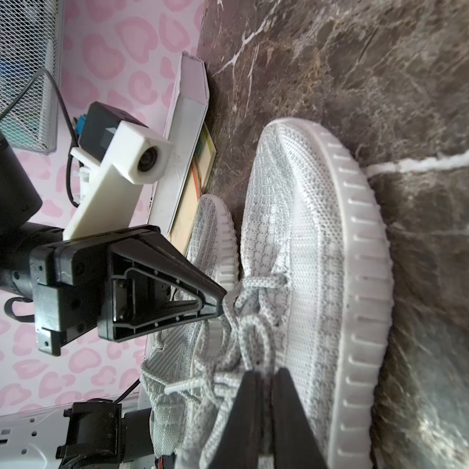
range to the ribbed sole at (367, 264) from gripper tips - 6.1 cm.
